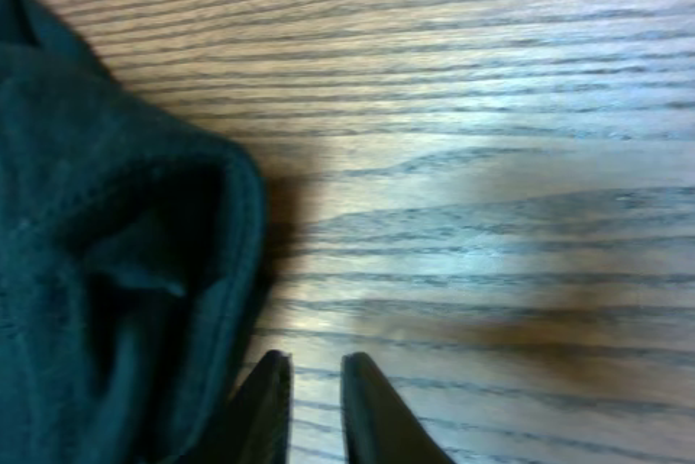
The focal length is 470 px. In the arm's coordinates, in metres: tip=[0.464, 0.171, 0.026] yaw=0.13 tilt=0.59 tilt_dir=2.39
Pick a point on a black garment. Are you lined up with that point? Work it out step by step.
Black garment: at (60, 210)
Spot straight below the gripper: (365, 335)
Offset right in the image ≈ -0.068 m
Offset up in the image ≈ 0.033 m
Image right, in the arm's axes = (cos(yaw), sin(yaw)) = (cos(0.13), sin(0.13)) = (0.992, 0.130)
Image up, in the arm's axes = (-sin(yaw), cos(yaw)) = (-0.130, 0.992)
Move = offset right · image right + offset up · image up = -0.068 · (0.992, 0.130) + 0.033 · (-0.130, 0.992) = (-0.072, 0.024) m
New position = tip + move = (0.464, 0.171) + (-0.072, 0.024) = (0.392, 0.195) m
Length of the move = √((-0.072)² + 0.024²) = 0.076 m
Lined up (within 0.02 m)? 0.076 ≥ 0.02, so no
